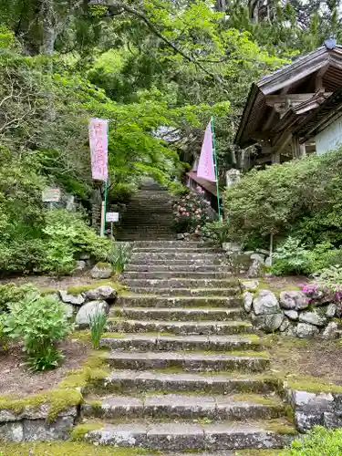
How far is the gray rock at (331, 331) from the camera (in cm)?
514.8
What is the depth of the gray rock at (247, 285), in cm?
603.1
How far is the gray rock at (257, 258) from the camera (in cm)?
723.8
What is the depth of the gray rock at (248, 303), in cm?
569.1
